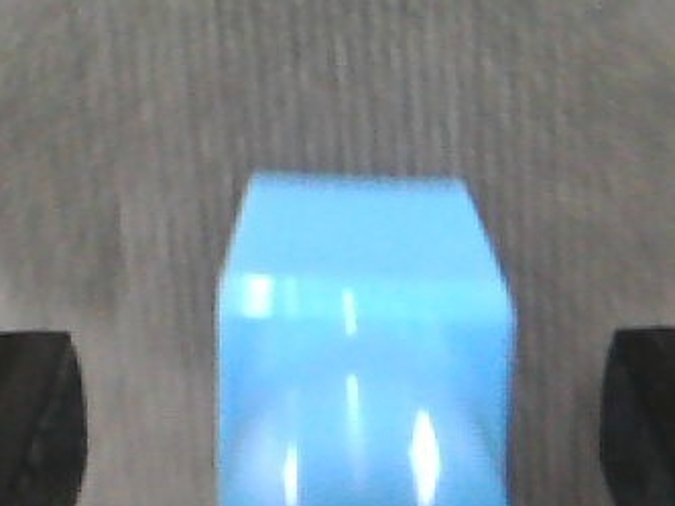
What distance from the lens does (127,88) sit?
12.9cm

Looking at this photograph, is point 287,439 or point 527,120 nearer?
point 287,439

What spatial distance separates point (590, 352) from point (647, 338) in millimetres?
34

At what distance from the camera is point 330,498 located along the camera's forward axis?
92 millimetres

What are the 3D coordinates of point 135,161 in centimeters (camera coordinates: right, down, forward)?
(-2.7, -1.2, 13.3)

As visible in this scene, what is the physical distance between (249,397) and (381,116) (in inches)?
1.76

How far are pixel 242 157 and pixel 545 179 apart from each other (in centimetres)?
4.0

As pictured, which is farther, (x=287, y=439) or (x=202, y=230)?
(x=202, y=230)

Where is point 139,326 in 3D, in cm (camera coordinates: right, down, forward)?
(-2.8, 1.0, 14.2)

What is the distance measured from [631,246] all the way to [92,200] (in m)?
0.073

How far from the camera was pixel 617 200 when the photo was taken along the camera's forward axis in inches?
5.29

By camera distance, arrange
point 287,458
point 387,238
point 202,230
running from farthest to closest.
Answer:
1. point 202,230
2. point 387,238
3. point 287,458

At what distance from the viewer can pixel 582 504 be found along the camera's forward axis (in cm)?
15.3

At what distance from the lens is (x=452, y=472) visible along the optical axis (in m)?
0.094

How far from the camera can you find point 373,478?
0.092m

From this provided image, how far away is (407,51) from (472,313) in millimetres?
41

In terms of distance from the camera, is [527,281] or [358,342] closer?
[358,342]

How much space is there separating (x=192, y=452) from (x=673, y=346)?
0.073m

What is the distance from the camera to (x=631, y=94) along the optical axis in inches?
5.08

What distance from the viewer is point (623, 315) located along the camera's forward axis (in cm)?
14.1

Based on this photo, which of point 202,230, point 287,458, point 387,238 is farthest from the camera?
point 202,230

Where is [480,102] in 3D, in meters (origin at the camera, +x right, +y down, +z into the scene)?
(0.019, -0.020, 0.130)

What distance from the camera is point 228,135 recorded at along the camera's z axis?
13.1cm
